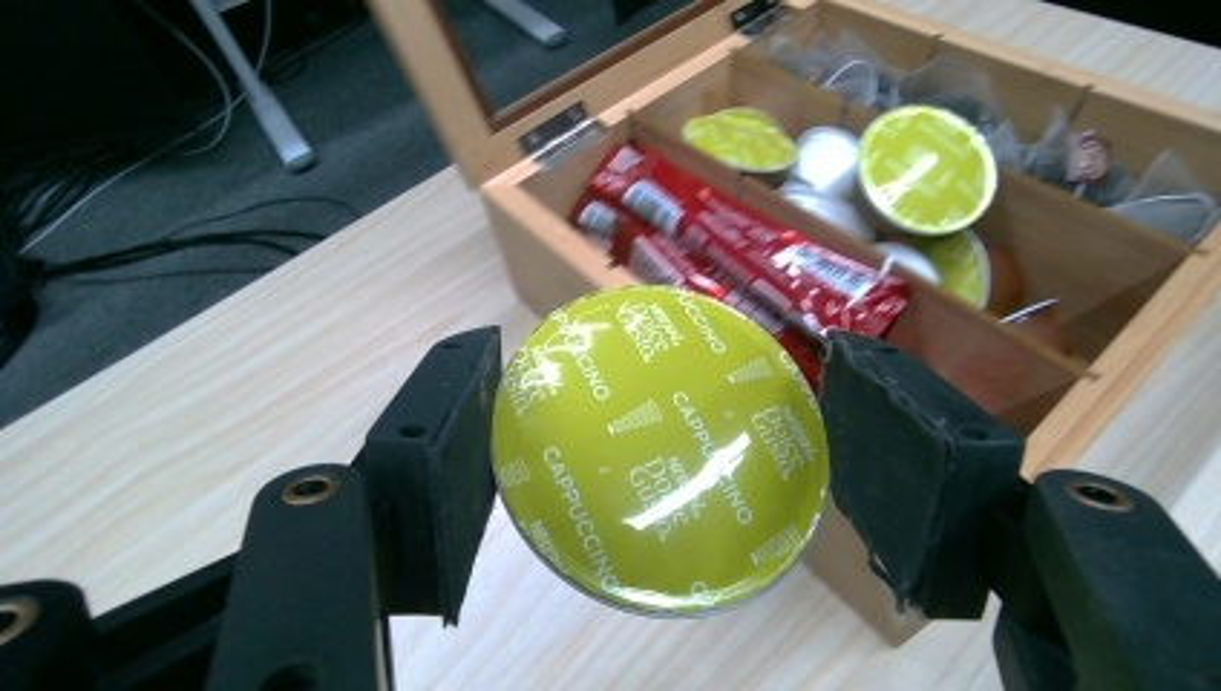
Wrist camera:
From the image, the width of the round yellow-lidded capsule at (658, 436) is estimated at 45 mm.
